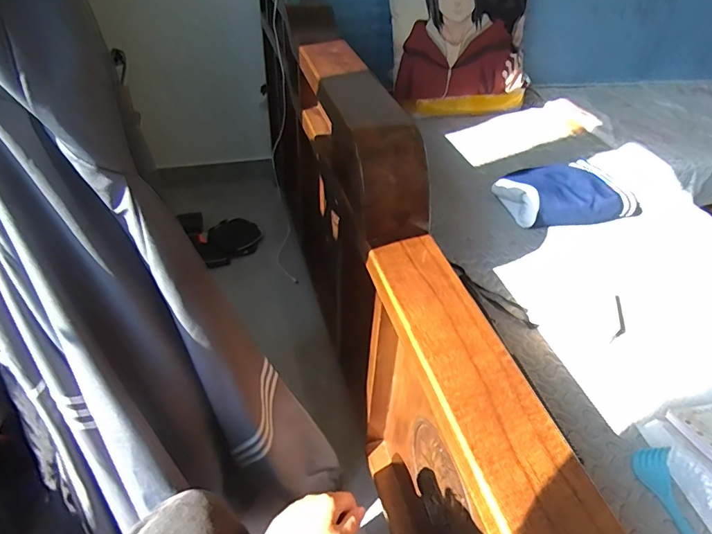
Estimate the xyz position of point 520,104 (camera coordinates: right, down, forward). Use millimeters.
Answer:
(484, -476, 1313)

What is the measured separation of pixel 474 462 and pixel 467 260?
0.462 m

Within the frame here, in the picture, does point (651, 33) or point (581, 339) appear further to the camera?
point (651, 33)

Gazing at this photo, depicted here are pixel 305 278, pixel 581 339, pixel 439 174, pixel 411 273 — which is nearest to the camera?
pixel 411 273

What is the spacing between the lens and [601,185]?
3.035 feet

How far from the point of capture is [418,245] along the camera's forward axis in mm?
626

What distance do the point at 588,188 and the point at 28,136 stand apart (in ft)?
3.026

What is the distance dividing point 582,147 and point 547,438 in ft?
3.196

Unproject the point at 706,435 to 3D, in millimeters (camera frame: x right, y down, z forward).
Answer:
(447, 214, 576)

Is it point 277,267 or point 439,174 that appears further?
point 277,267

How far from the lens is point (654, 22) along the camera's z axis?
1.399 m

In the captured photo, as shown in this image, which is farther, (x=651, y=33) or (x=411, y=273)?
(x=651, y=33)

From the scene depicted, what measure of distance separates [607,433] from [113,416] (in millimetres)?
593

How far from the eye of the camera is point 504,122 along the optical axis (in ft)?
4.074

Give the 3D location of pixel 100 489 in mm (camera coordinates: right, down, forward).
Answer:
(-308, 269, 574)

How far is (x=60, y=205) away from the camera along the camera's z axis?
383mm

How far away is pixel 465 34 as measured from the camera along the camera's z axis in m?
1.122

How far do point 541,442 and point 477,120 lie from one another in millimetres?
1023

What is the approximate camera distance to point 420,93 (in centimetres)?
115.7

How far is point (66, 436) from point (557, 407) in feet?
1.997

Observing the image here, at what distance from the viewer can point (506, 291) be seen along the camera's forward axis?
2.581ft

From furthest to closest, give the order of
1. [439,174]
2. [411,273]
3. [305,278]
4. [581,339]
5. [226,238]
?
[226,238] → [305,278] → [439,174] → [581,339] → [411,273]

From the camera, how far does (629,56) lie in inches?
57.24
